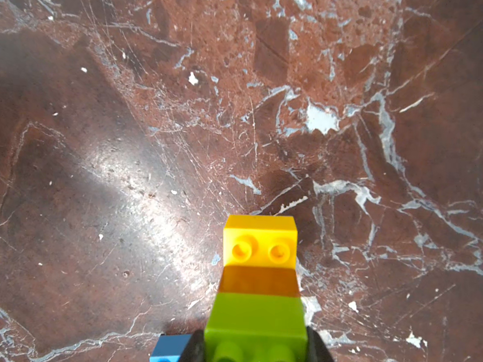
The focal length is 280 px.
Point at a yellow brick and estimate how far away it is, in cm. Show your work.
Location: (260, 239)
Endpoints: (223, 240), (296, 242)
Apparent span = √((296 − 223)² + (242 − 240)²) = 73 px
True span ≈ 3.2 cm
Depth = focal length × true span / apparent span = 280 × 3.2 / 73 = 12.3 cm
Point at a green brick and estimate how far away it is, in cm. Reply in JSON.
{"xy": [255, 331], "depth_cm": 8.7}
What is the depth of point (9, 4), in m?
0.16
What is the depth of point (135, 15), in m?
0.16
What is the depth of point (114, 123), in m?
0.17
